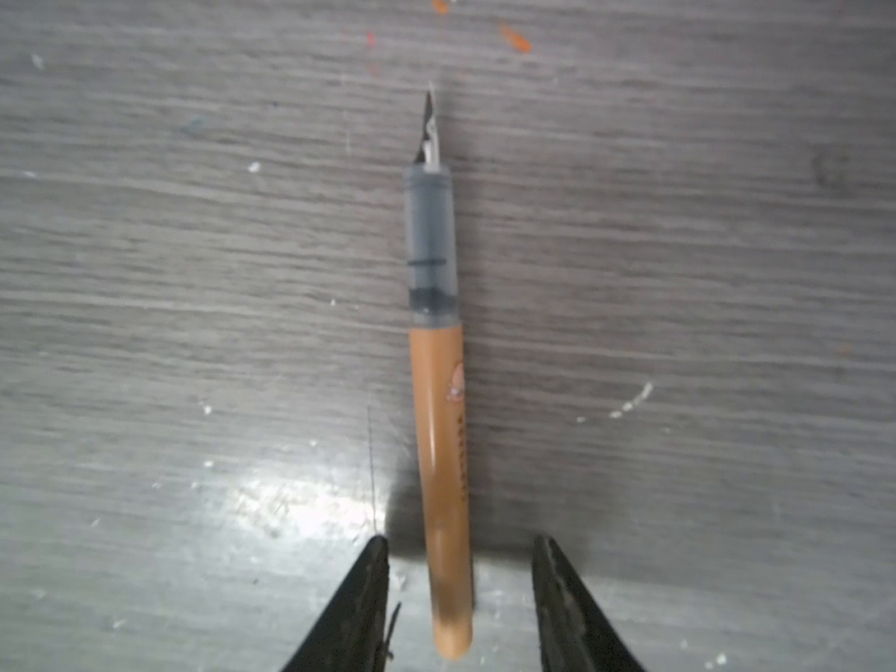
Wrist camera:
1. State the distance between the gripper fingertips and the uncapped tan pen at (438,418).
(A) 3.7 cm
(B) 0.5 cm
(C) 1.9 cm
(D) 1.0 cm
A
